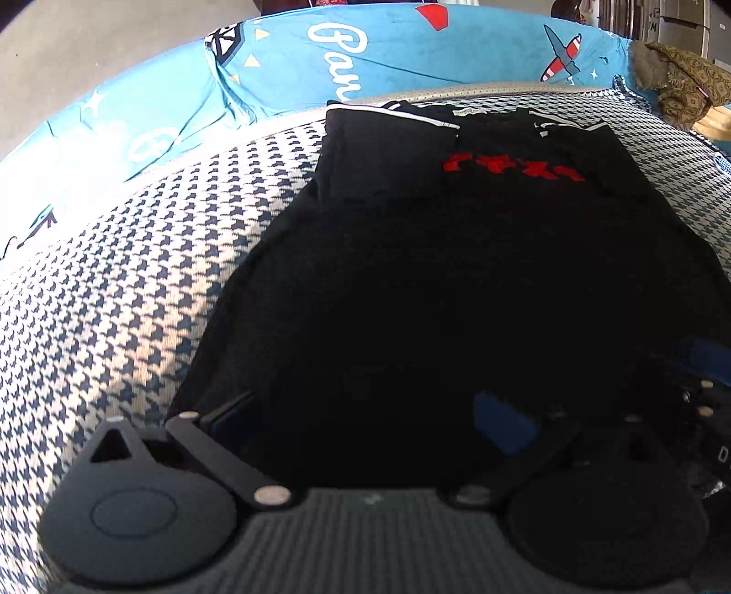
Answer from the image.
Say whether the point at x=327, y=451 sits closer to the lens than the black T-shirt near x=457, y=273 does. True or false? True
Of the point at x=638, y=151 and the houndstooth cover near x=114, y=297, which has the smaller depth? The houndstooth cover near x=114, y=297
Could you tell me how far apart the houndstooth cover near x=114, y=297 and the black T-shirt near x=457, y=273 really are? About 0.279 meters
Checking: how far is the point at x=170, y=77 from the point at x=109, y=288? About 0.306 meters
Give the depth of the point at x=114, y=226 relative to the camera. About 0.304 meters
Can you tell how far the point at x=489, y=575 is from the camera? About 0.038 meters
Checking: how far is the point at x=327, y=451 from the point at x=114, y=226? About 0.364 meters
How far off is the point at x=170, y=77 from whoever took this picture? About 0.313 meters
